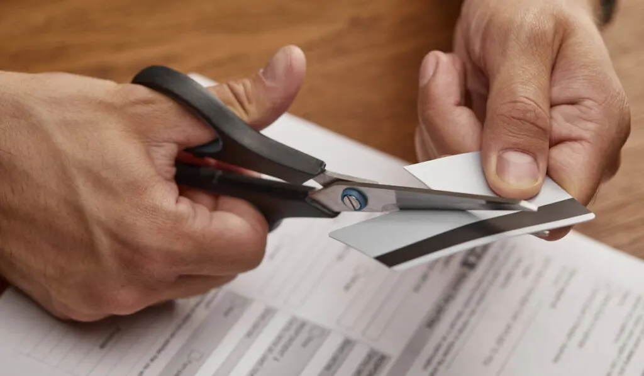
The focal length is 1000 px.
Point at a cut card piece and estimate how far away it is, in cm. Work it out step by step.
Location: (455, 225)
Edges: (329, 235), (585, 206)
Apparent size = √((585 - 329)² + (235 - 206)²) = 258 px
Physical size ≈ 8.9 cm
Depth = focal length · physical size / apparent size = 1000 · 8.9 / 258 = 34.5 cm
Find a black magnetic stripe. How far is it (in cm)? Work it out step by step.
Location: (483, 230)
Edges: (375, 259), (584, 206)
Apparent size = √((584 - 375)² + (259 - 206)²) = 216 px
Physical size ≈ 7.3 cm
Depth = focal length · physical size / apparent size = 1000 · 7.3 / 216 = 33.8 cm
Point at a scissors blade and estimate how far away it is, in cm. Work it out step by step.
Location: (407, 198)
Edges: (310, 194), (536, 208)
Apparent size = √((536 - 310)² + (208 - 194)²) = 226 px
Physical size ≈ 8.1 cm
Depth = focal length · physical size / apparent size = 1000 · 8.1 / 226 = 35.8 cm
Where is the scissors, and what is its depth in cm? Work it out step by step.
Location: (287, 169)
Edges: (132, 82), (534, 208)
Apparent size = √((534 - 132)² + (208 - 82)²) = 421 px
Physical size ≈ 16.6 cm
Depth = focal length · physical size / apparent size = 1000 · 16.6 / 421 = 39.4 cm
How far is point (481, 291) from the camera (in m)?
0.43
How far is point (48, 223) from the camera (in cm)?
40.5
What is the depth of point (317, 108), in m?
0.49
